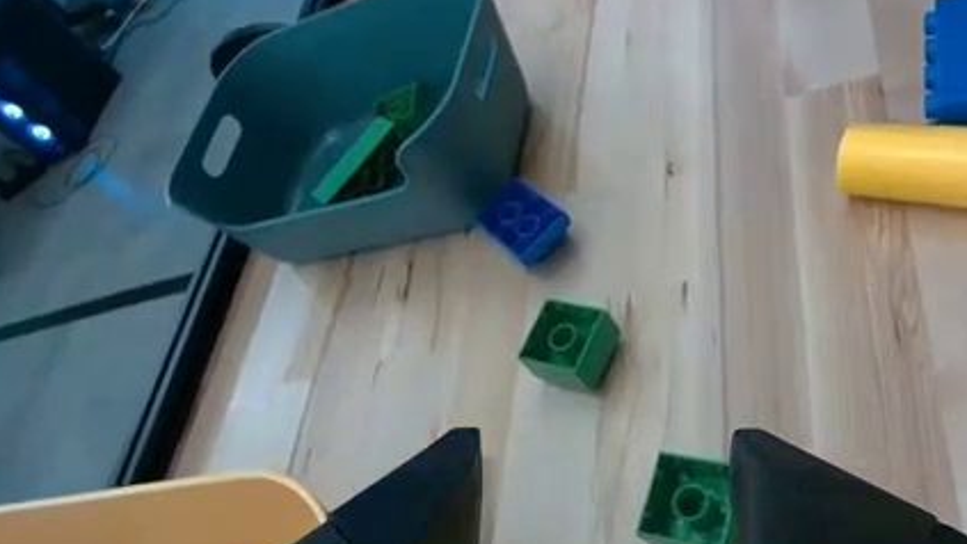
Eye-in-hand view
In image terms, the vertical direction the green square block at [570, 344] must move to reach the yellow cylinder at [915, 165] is up.
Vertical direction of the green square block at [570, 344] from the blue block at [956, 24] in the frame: down
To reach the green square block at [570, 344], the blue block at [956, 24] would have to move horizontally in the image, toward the left.
